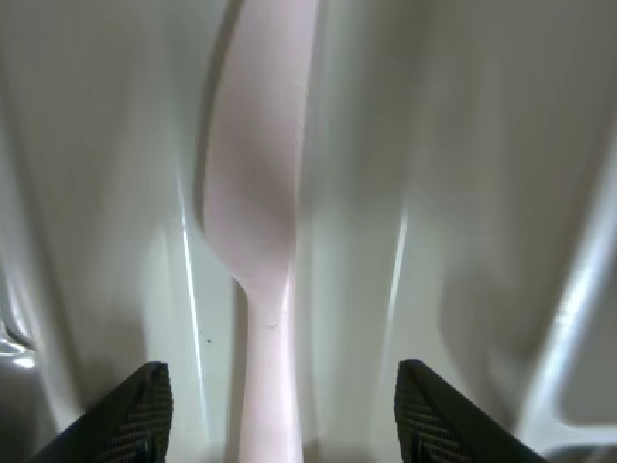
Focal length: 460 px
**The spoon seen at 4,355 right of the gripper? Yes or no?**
no

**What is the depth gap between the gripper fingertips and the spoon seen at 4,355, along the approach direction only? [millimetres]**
28 millimetres

